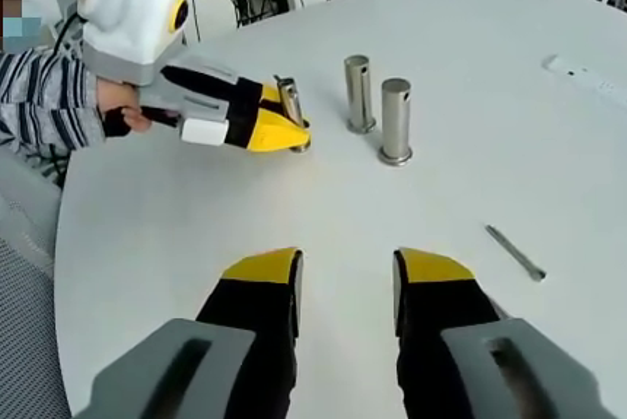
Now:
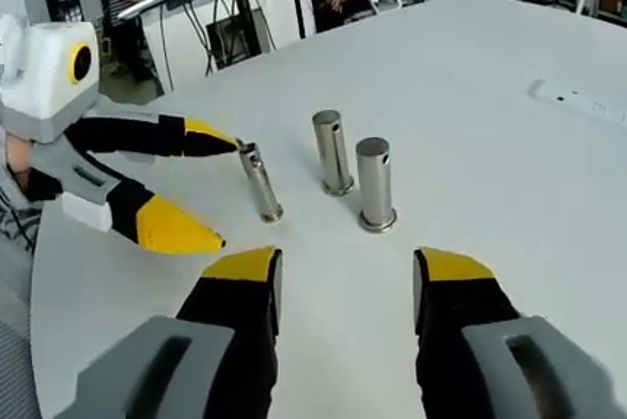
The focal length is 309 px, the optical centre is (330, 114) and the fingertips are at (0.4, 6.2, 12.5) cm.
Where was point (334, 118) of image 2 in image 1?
[363, 62]
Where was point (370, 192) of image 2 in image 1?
[390, 128]
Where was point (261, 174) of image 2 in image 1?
[295, 106]
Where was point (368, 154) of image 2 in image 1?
[391, 90]
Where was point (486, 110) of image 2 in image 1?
[501, 75]
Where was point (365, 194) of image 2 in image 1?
[385, 131]
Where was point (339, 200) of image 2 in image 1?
[361, 137]
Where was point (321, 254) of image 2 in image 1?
[341, 187]
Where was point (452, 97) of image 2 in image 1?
[471, 60]
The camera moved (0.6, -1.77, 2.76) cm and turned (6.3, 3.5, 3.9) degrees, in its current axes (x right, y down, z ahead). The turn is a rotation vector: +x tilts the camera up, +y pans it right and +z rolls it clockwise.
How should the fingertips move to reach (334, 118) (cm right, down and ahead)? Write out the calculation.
In image 1: (363, 62)
Lens distortion: small
With the camera's turn undone = (363, 62) rotated by (-6.3, -3.5, -3.9) degrees = (341, 95)
Shift in y = 95 - 118 = -23 px
Pixels from centre = 95 - 114 = -19 px
Depth = (focal length × move down - pixels from centre × move ahead) / shift = (309 × (-1.77) - (-19) × 2.76) / (-23) = (-546.93 - (-52.44)) / (-23) = -494.49 / (-23) = 21.5 cm
Right of the camera = (x - centre x) × depth / focal length = (334 - 330) × 21.5 / 309 = 0.3 cm
Down from the camera = (y - centre y) × depth / focal length = (118 - 114) × 21.5 / 309 = 0.3 cm
Offset = (right, down, depth) - fingertips = (0.3, 0.3, 21.5) - (0.4, 6.2, 12.5) = (-0.1, -5.9, 9.0) cm
Would closing now pinch that exact spot? no
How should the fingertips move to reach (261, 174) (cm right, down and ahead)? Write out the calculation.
In image 1: (295, 106)
Lens distortion: small
With the camera's turn undone = (295, 106) rotated by (-6.3, -3.5, -3.9) degrees = (276, 143)
Shift in y = 143 - 174 = -31 px
Pixels from centre = 143 - 114 = 29 px
Depth = (focal length × move down - pixels from centre × move ahead) / shift = (309 × (-1.77) - 29 × 2.76) / (-31) = (-546.93 - 80.04) / (-31) = -626.97 / (-31) = 20.2 cm
Right of the camera ≈ -4.7 cm
Down from the camera ≈ 4.0 cm
Offset = (right, down, depth) - fingertips = (-4.7, 4.0, 20.2) - (0.4, 6.2, 12.5) = (-5.1, -2.2, 7.7) cm
Would closing now pinch that exact spot? no
